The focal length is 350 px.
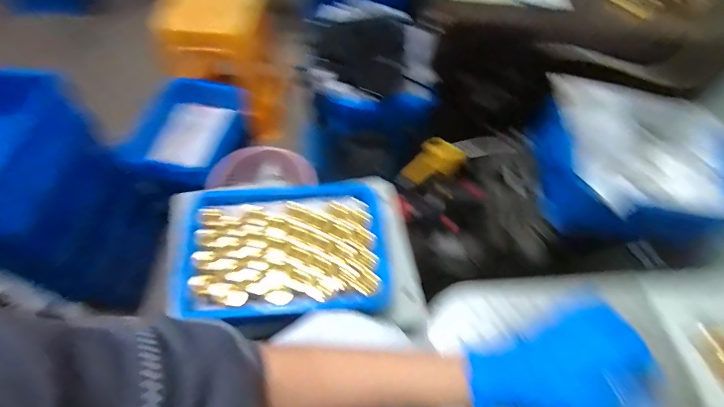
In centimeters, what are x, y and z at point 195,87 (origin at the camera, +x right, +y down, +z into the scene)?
(-55.5, -38.7, 115.9)

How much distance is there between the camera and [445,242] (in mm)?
964

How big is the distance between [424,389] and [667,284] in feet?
1.128

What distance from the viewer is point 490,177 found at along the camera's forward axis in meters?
0.795

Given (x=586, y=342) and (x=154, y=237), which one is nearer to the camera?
(x=586, y=342)

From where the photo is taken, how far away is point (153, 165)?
3.144ft

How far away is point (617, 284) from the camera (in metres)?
0.450

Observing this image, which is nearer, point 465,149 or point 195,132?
point 465,149

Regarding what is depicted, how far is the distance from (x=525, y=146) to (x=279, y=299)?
1.955 feet

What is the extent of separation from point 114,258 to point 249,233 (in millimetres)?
448

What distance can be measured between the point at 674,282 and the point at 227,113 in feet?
4.004

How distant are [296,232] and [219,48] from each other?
0.934m

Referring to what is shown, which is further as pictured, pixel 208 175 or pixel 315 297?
pixel 208 175

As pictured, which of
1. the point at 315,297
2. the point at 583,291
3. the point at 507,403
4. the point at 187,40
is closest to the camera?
the point at 507,403

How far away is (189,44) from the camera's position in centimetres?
117.6

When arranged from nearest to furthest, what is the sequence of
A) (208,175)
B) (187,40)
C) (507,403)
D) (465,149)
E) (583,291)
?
(507,403)
(583,291)
(465,149)
(208,175)
(187,40)

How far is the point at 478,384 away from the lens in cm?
34.6

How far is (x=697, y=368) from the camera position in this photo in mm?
380

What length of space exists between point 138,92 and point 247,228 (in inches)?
41.66

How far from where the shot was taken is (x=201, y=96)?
1.183 meters

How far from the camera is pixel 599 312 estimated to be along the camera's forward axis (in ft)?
1.165

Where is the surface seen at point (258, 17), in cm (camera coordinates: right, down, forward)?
(-36.8, -66.2, 123.6)

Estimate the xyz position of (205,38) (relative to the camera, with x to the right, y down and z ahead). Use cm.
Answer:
(-53.3, -55.9, 117.7)
